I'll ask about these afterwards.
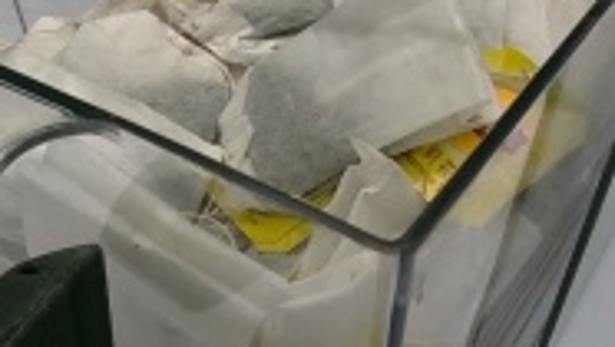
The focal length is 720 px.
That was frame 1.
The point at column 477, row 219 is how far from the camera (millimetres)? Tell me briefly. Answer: 79 millimetres.
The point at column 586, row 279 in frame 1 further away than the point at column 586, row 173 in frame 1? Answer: Yes
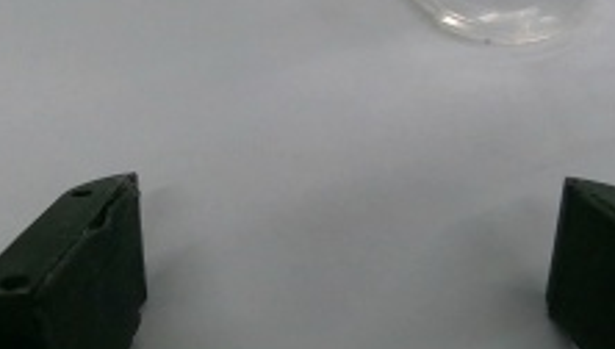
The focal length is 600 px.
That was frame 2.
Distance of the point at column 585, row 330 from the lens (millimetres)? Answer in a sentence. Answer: It's roughly 84 millimetres from the lens.
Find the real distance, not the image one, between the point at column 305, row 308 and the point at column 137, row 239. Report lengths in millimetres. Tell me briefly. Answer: Around 32 millimetres, point to point.
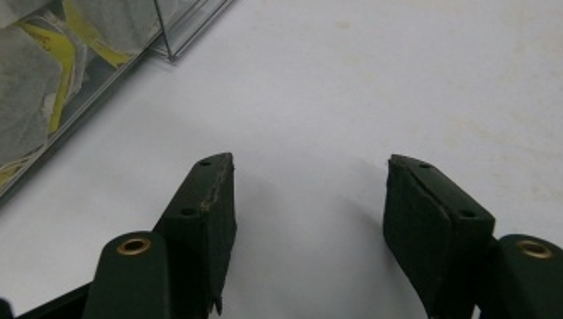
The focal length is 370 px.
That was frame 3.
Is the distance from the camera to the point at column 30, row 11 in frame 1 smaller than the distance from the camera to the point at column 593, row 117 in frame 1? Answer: No
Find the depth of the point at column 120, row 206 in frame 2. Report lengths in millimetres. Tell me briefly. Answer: Around 83 millimetres.
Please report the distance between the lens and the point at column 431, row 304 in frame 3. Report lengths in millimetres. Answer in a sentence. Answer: The depth is 72 millimetres.
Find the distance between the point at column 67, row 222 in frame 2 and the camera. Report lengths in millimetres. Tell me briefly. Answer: Roughly 75 millimetres from the viewpoint.
